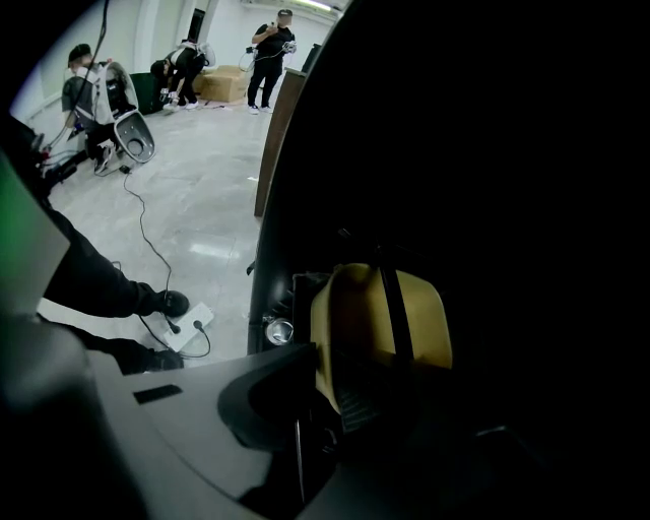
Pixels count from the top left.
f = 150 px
Work out which of point (x=231, y=159) and point (x=240, y=346) is closer to the camera.
point (x=240, y=346)
From the viewpoint of this shot, is point (x=255, y=224) under 17 inches away? Write 1 for yes and 0 for no.
0
In this picture, how far from the camera is point (x=268, y=183), in inches? Digits only.
27.8
Looking at this photo, what's the depth of point (x=211, y=282), in inches? Digits only.
25.8
